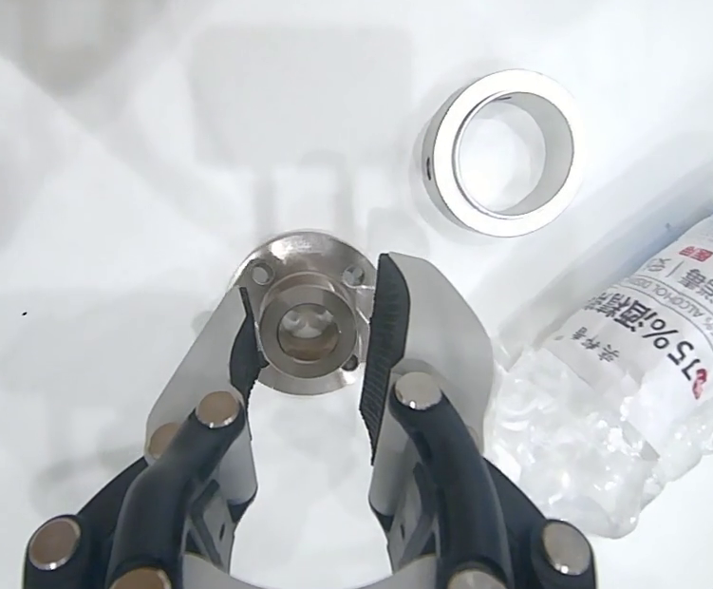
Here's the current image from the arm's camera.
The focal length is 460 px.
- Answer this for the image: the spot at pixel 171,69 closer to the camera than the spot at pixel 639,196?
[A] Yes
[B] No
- [A]
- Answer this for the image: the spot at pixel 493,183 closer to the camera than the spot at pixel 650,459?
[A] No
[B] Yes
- [A]
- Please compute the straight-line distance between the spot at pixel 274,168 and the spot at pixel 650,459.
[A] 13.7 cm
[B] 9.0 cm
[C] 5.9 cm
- [A]
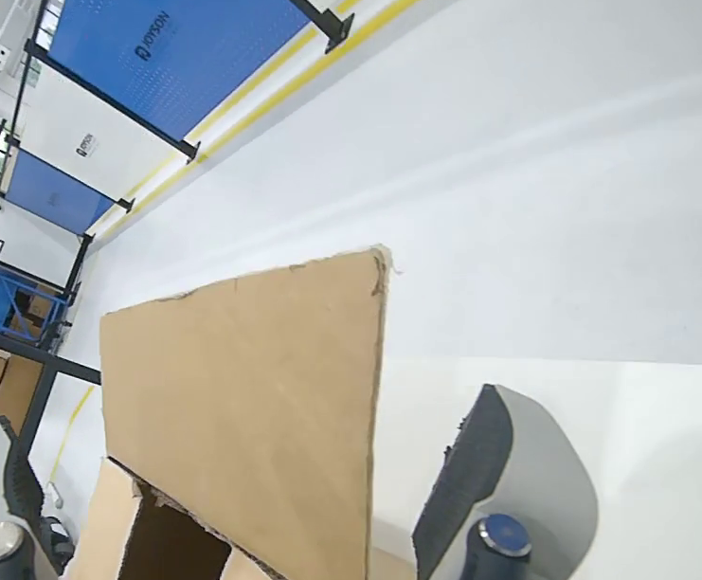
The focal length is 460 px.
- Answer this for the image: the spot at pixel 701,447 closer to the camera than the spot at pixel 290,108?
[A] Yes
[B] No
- [A]
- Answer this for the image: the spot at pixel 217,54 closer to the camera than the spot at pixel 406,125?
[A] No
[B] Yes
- [A]
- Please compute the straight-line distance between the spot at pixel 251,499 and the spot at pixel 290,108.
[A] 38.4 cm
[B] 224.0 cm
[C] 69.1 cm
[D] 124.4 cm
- [B]
